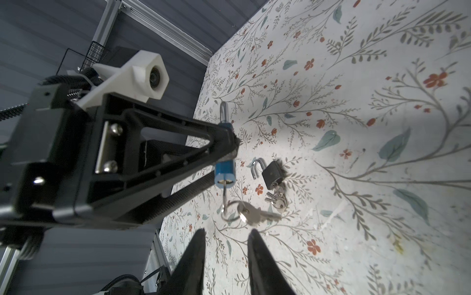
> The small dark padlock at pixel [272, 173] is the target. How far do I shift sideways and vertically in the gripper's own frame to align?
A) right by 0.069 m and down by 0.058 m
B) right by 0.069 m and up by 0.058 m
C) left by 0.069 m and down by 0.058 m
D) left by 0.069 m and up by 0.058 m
A) right by 0.069 m and down by 0.058 m
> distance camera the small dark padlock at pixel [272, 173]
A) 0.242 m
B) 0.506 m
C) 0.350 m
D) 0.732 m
A) 0.242 m
